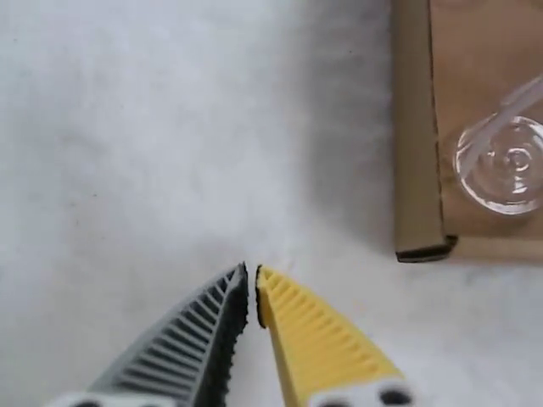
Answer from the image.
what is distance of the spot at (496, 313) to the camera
6.1 inches

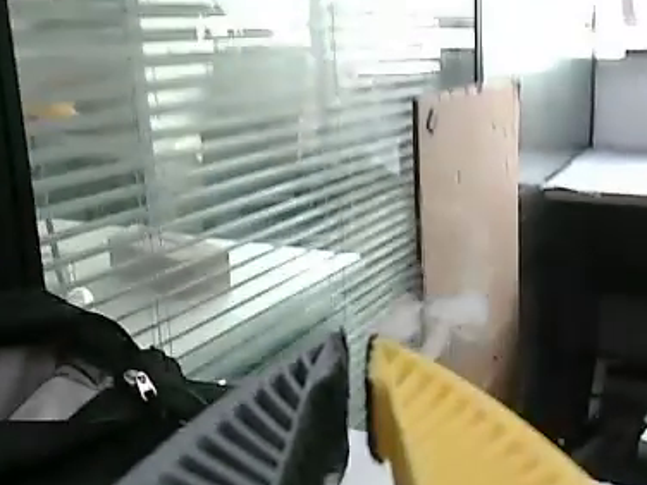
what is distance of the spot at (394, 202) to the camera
47.9 inches

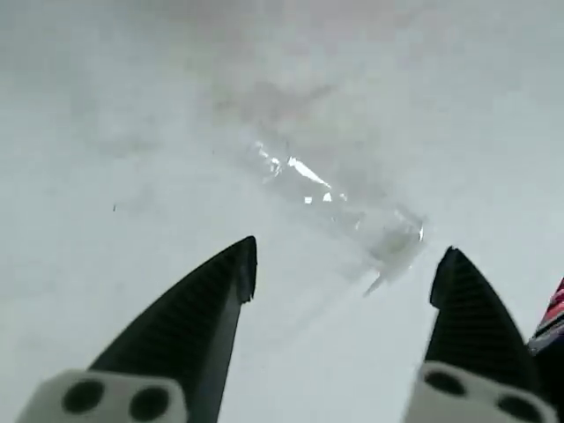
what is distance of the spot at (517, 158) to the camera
11.7 inches

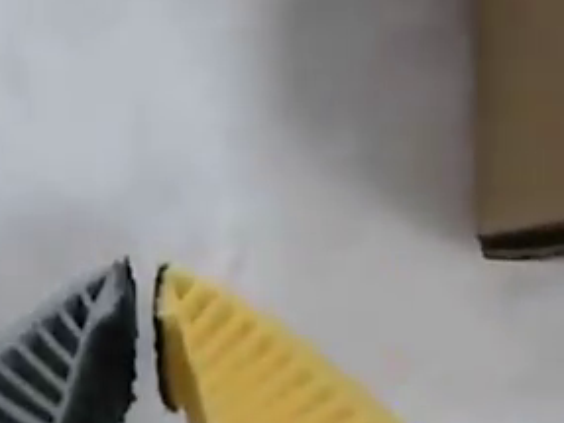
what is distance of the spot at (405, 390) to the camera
6.4 inches

